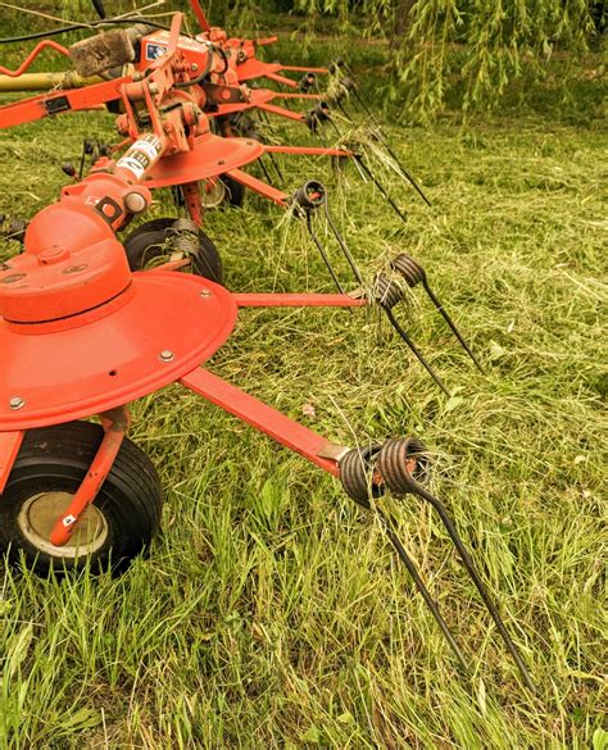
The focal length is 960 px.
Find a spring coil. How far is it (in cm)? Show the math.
Position in the image: (361, 475)
Endpoints: (359, 448), (363, 507)
Size in pixels = sqrt((363 - 359)^2 + (507 - 448)^2) = 59 px
Real size ≈ 9.8 cm
Distance = focal length * real size / size in pixels = 960 * 9.8 / 59 = 159.5 cm
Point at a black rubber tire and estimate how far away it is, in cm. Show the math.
Position in the image: (157, 242)
Endpoints: (126, 237), (221, 263)
Size in pixels = sqrt((221 - 126)^2 + (263 - 237)^2) = 98 px
Real size ≈ 28.8 cm
Distance = focal length * real size / size in pixels = 960 * 28.8 / 98 = 282.1 cm
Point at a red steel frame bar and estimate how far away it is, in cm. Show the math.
Position in the image: (264, 418)
Endpoints: (186, 375), (339, 468)
Size in pixels = sqrt((339 - 186)^2 + (468 - 375)^2) = 179 px
Real size ≈ 32.7 cm
Distance = focal length * real size / size in pixels = 960 * 32.7 / 179 = 175.4 cm
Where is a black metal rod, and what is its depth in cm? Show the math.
Position in the image: (476, 580)
Endpoints: (414, 480), (535, 690)
Size in pixels = sqrt((535 - 414)^2 + (690 - 480)^2) = 242 px
Real size ≈ 38.7 cm
Distance = focal length * real size / size in pixels = 960 * 38.7 / 242 = 153.5 cm
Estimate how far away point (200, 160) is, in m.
2.857
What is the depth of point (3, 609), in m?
1.871
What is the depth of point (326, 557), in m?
1.993
